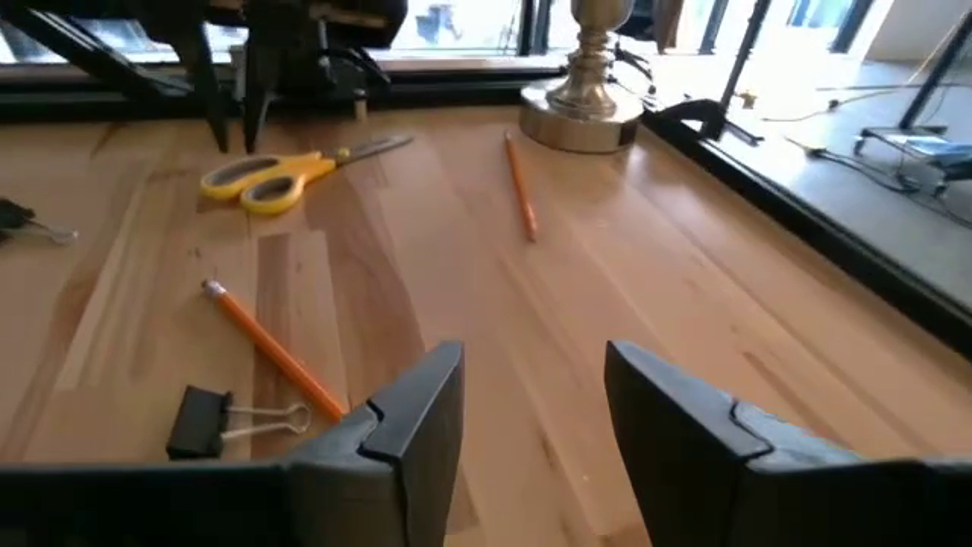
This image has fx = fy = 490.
Is the claim 'the orange pencil at (292,369) is nearer the camera than the scissors at (265,180)' true? Answer: yes
If the photo is rotated 90 degrees clockwise, which ends up farther right: the scissors at (265,180) or the orange pencil at (292,369)? Answer: the scissors
Suppose the lens faces north horizontally: is the orange pencil at (292,369) more to the west or east of the image centre? Answer: west
